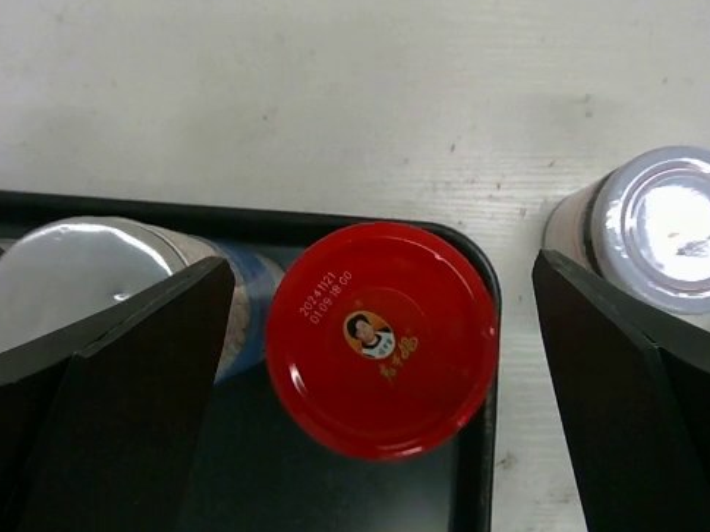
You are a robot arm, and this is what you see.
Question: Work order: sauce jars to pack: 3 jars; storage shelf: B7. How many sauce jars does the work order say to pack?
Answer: The work order says to pack 3 jars.

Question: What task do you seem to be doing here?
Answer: Picking or placing jars at a tray

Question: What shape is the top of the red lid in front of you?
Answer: The top of the red lid is round.

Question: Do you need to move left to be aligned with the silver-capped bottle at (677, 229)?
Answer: nope

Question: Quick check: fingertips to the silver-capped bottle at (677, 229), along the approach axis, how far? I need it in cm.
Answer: 4.0 cm

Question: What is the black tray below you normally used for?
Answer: Holding or carrying items

